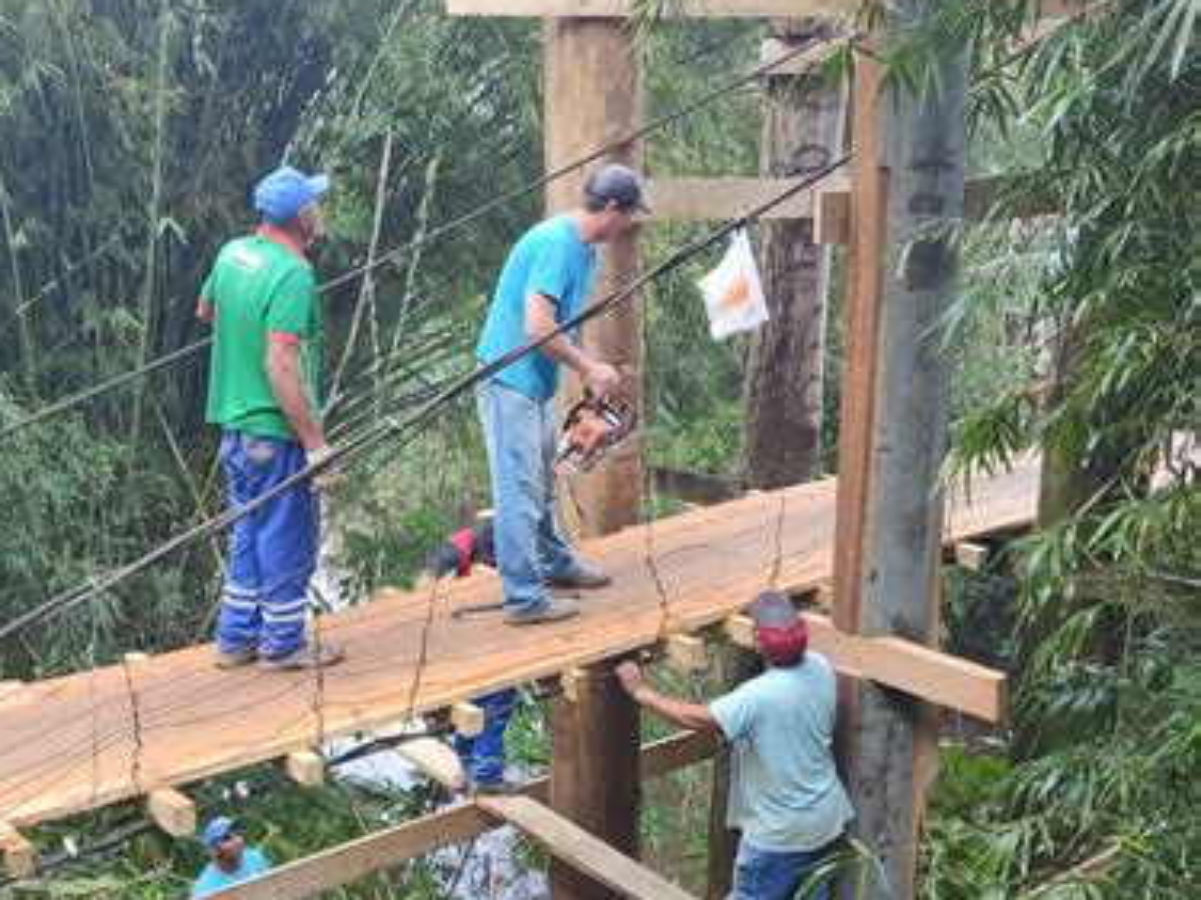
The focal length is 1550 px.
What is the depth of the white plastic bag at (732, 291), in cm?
393.2
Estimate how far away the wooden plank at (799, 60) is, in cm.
550.0
